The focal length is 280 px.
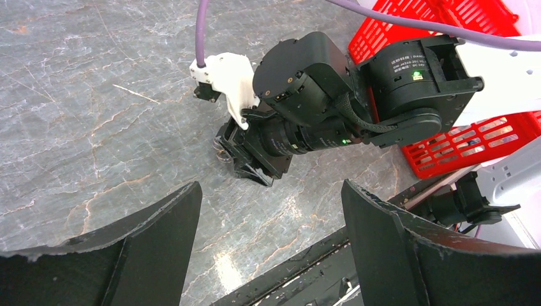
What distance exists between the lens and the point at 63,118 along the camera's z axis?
35.2cm

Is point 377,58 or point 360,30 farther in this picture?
point 360,30

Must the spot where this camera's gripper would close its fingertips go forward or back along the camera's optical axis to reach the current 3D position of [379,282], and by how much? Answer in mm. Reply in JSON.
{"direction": "back", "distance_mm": 51}

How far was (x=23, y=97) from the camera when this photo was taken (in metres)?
0.343

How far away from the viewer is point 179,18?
511mm

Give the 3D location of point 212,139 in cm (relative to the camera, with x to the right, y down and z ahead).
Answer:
(-9.8, -2.3, 43.5)

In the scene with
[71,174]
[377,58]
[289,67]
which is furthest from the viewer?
[71,174]

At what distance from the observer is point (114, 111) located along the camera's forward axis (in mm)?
385

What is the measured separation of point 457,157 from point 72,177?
0.628 m

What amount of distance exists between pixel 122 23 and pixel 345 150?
45.8cm

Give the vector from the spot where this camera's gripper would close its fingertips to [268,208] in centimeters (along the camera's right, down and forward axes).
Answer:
(-0.8, 6.5, 27.6)

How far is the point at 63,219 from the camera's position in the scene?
1.009 feet

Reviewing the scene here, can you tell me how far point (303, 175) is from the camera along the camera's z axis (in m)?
0.480

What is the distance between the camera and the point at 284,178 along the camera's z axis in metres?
0.462

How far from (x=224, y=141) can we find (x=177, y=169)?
0.409ft

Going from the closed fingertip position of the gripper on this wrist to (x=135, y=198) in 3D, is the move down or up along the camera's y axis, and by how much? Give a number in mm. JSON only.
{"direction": "down", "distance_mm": 39}

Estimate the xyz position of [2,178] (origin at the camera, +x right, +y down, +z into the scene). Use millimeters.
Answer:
(-299, 27, 300)

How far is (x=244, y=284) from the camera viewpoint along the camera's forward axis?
0.364 metres

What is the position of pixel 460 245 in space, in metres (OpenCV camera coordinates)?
(0.046, 0.023, 0.068)

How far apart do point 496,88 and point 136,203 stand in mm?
387

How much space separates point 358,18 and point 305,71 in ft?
2.438

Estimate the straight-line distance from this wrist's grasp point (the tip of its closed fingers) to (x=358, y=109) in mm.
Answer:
120

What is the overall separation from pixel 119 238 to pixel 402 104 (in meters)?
0.207

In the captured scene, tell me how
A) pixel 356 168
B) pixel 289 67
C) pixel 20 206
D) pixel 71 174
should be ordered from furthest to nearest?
pixel 356 168
pixel 71 174
pixel 20 206
pixel 289 67

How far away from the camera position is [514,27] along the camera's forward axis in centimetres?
63.7

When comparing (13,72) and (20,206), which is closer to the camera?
(20,206)
